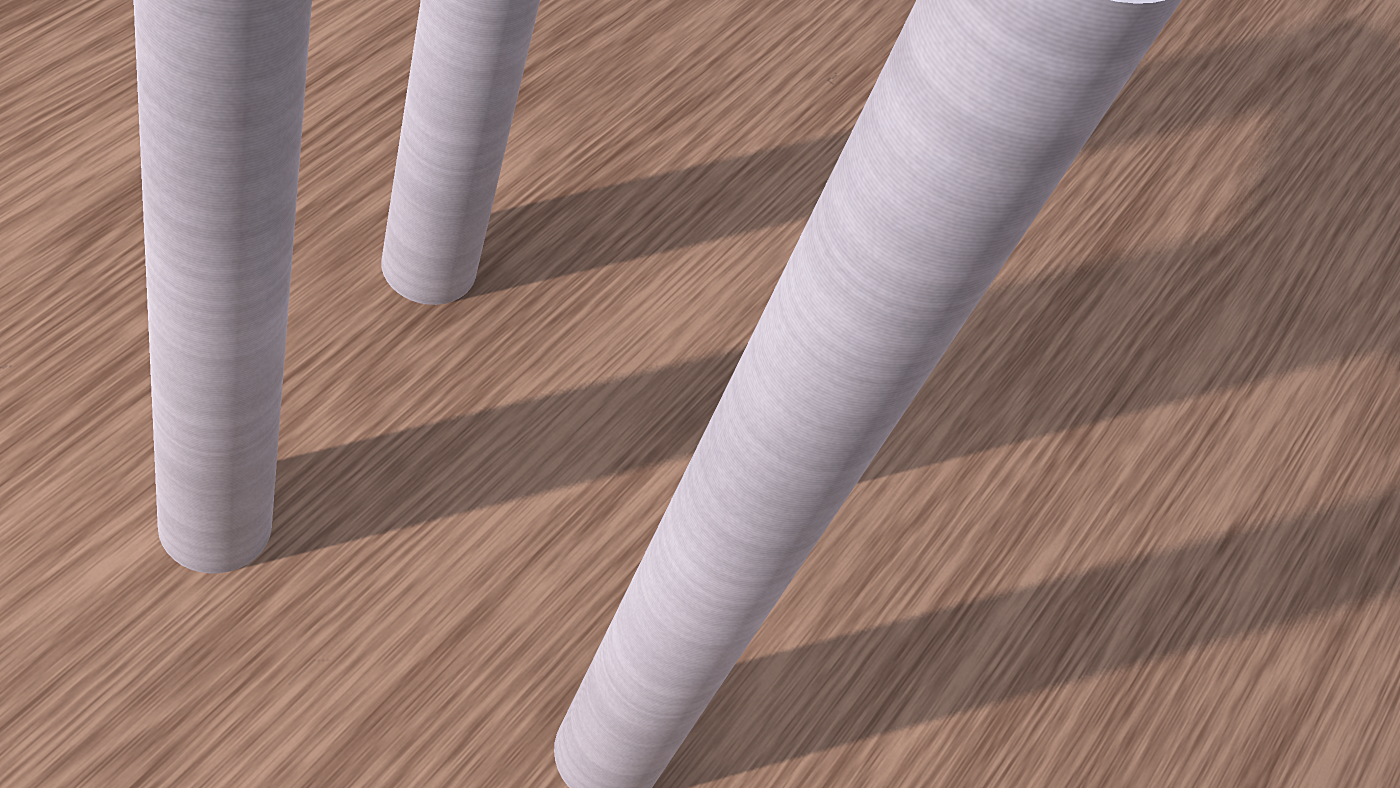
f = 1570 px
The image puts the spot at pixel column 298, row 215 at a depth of 43 cm.
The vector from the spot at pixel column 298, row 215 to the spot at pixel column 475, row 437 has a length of 8 cm.
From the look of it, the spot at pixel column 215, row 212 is 26 cm from the camera.
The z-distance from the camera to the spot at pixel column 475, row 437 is 40 cm.
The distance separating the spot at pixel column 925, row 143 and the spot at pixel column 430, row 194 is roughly 22 cm.
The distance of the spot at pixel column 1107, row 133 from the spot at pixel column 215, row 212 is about 36 cm.
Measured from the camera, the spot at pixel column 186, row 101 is 24 cm away.
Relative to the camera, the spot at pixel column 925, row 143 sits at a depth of 18 cm.
